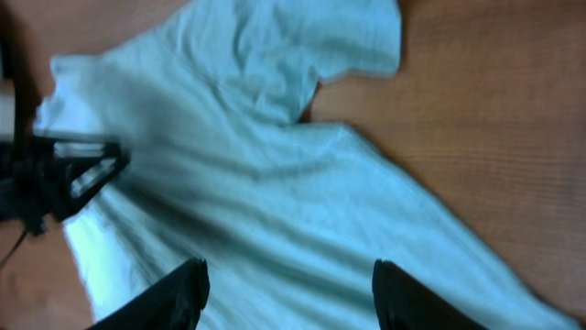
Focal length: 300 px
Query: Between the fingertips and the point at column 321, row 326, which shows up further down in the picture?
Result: In the picture, the point at column 321, row 326 appears further down.
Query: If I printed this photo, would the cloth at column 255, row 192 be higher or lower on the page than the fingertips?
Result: The cloth at column 255, row 192 is higher in the photo.
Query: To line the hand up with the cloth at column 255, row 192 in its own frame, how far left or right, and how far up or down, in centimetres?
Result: Move 3.2 centimeters left and 6.1 centimeters down.
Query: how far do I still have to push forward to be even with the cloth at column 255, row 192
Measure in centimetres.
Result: Around 15.8 centimeters to go.
